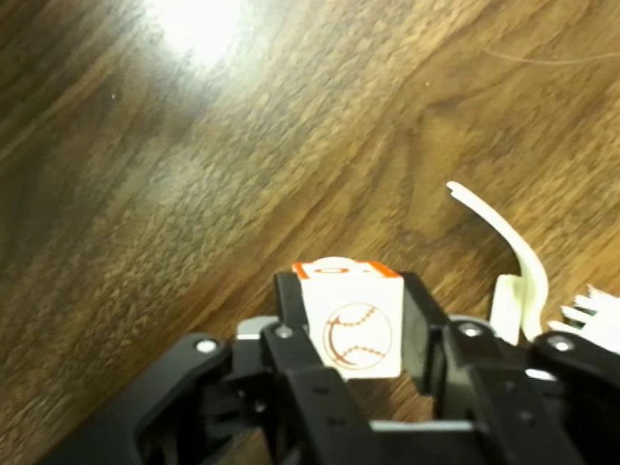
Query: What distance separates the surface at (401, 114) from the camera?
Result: Its depth is about 20.8 centimetres.
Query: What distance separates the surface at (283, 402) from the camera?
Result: Its depth is about 9.9 centimetres.
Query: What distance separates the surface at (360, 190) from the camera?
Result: Its depth is about 20.5 centimetres.
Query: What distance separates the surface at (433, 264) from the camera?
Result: Its depth is about 21.2 centimetres.
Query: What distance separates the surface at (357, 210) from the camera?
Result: Its depth is about 20.5 centimetres.
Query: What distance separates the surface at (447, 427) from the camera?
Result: Its depth is about 10.0 centimetres.
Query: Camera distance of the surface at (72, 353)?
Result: That's 18.3 centimetres.
